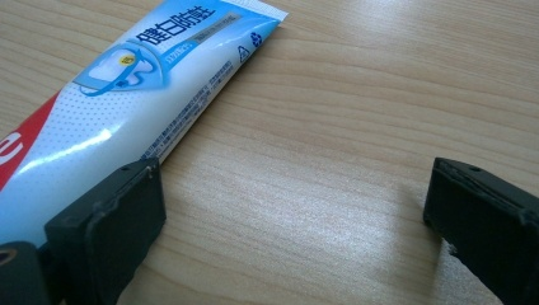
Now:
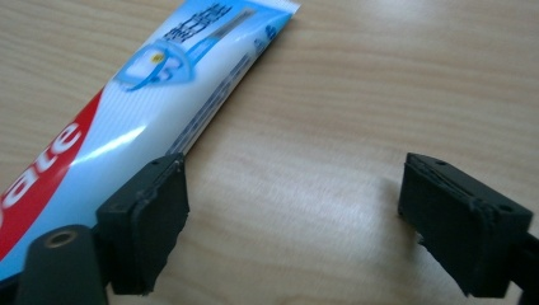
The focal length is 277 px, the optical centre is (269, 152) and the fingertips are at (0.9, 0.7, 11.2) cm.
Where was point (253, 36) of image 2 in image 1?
[237, 42]
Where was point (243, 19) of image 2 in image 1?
[227, 24]
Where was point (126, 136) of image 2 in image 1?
[84, 145]
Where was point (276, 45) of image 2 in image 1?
[261, 53]
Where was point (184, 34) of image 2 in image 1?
[160, 36]
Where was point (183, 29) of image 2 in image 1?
[159, 31]
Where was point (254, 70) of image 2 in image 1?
[237, 79]
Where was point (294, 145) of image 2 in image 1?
[279, 163]
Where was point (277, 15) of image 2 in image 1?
[264, 22]
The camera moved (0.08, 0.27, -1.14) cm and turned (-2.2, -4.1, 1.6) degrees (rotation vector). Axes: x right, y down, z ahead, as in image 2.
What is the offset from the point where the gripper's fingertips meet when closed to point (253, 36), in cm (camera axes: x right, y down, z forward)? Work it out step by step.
In image 1: (237, 42)
Lens distortion: small
With the camera's turn undone = (237, 42) rotated by (2.2, 4.1, -1.6) degrees = (253, 31)
Parallax in y = 31 − 36 = -5 px, too small to triangulate
Estimated depth ≈ 12.7 cm
Right of the camera = (x − centre x) × depth / focal length = (253 − 269) × 12.7 / 277 = -0.7 cm
Down from the camera = (y − centre y) × depth / focal length = (36 − 152) × 12.7 / 277 = -5.3 cm
From the fingertips = (right, down, depth) − fingertips = (-0.7, -5.3, 12.7) − (0.9, 0.7, 11.2) = (-1.6, -6.0, 1.5) cm
Would closing now pinch that exact spot? no
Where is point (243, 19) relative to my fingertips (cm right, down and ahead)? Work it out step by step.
In image 1: (227, 24)
Lens distortion: small
With the camera's turn undone = (227, 24) rotated by (2.2, 4.1, -1.6) degrees = (243, 13)
Parallax in y = 13 − 19 = -6 px, too small to triangulate
Estimated depth ≈ 13.4 cm
Right of the camera = (x − centre x) × depth / focal length = (243 − 269) × 13.4 / 277 = -1.3 cm
Down from the camera = (y − centre y) × depth / focal length = (19 − 152) × 13.4 / 277 = -6.4 cm
From the fingertips = (right, down, depth) − fingertips = (-1.3, -6.4, 13.4) − (0.9, 0.7, 11.2) = (-2.2, -7.1, 2.2) cm
Would closing now pinch that exact spot? no
